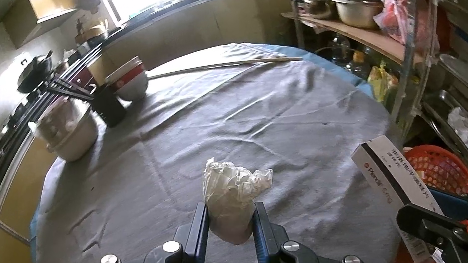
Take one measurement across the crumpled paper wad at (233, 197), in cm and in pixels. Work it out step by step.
Real size ≈ 4.7 cm
Edges: (225, 241), (240, 166)
Size in pixels = √((240 - 225)² + (241 - 166)²) = 76 px
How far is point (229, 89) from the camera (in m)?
0.42
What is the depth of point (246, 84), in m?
0.42
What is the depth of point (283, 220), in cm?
21.9
